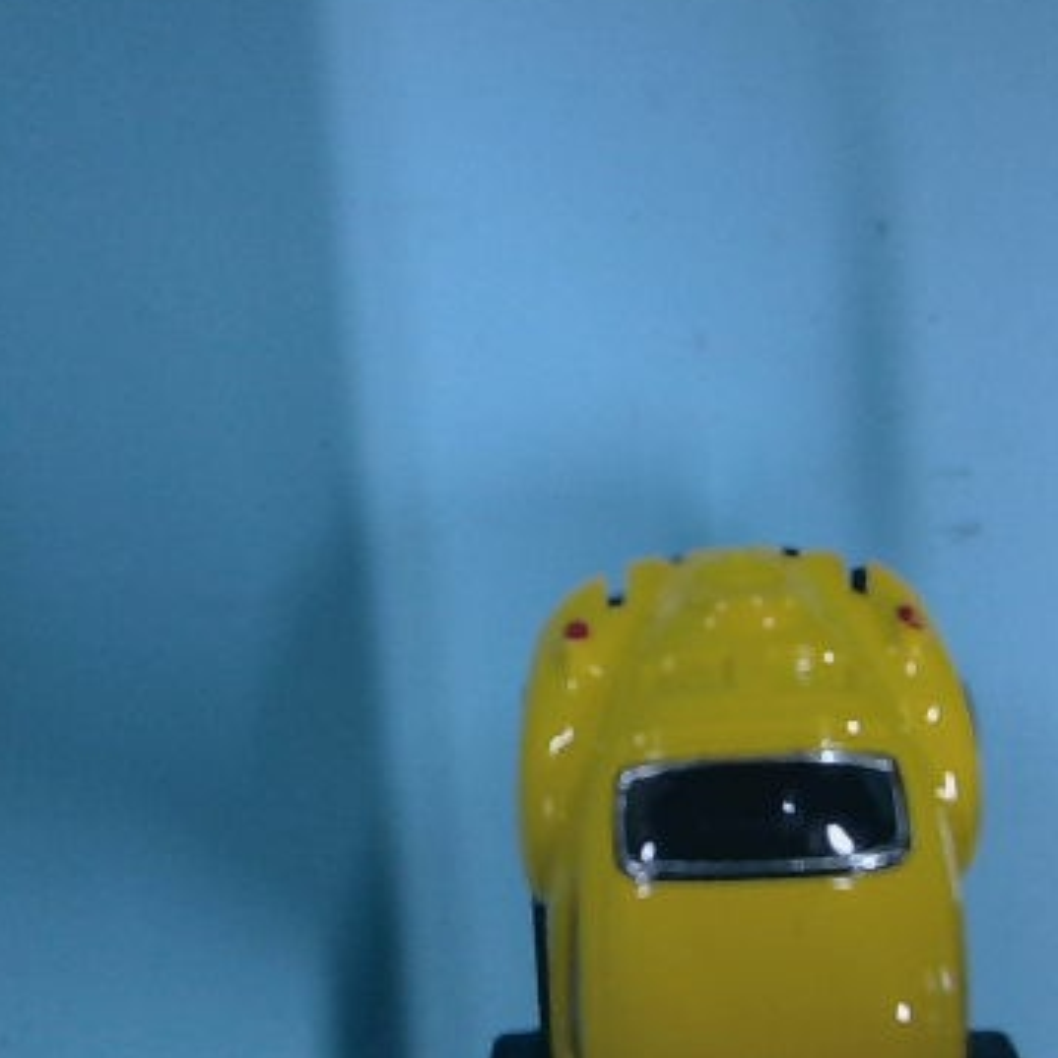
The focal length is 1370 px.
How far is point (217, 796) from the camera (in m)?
0.18
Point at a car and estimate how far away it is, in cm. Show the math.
Location: (746, 749)
Edges: (539, 936), (961, 936)
Apparent span = 961 - 539 = 422 px
Real span ≈ 4.2 cm
Depth = focal length · real span / apparent span = 1370 · 4.2 / 422 = 13.6 cm
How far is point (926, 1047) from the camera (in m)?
0.13
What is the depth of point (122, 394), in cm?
16.7
